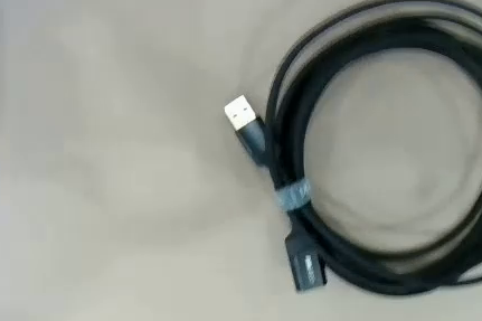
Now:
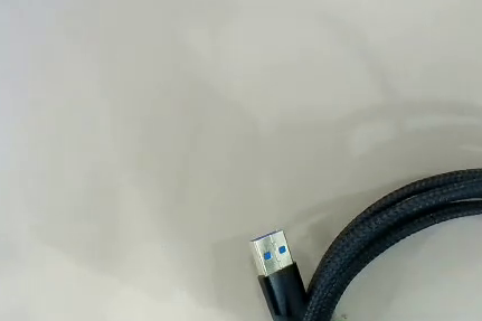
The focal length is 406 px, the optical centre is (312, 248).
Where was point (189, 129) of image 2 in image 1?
[186, 36]
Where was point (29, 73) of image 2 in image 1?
[59, 42]
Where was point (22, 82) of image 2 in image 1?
[55, 50]
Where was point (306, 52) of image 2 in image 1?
out of view
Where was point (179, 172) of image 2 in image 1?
[187, 67]
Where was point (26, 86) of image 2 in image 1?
[59, 52]
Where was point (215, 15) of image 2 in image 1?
out of view
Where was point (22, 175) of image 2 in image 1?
[71, 114]
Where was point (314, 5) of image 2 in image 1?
out of view
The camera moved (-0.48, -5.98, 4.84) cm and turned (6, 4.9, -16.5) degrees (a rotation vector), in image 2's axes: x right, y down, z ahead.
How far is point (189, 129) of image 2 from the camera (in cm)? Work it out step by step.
Same point in image 1: (186, 36)
Lens distortion: too large to triangulate
Depth ≈ 13.1 cm
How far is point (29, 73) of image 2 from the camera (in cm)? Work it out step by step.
Same point in image 1: (59, 42)
Lens distortion: too large to triangulate
Depth ≈ 11.9 cm
